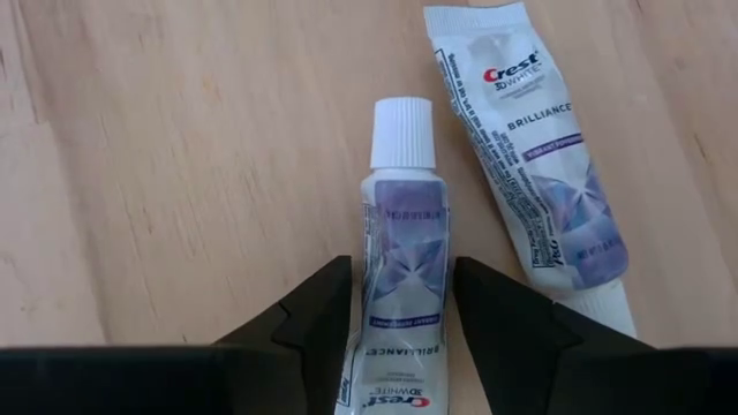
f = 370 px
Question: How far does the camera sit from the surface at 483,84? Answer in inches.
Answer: Around 3.8 in.

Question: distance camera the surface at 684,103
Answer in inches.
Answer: Around 4.4 in.

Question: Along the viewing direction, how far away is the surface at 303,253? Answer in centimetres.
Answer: Around 11.2 cm.

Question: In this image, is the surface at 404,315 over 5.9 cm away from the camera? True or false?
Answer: True.

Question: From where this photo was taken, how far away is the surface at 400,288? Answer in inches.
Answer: Around 3.8 in.

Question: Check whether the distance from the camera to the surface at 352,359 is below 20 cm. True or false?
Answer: True.

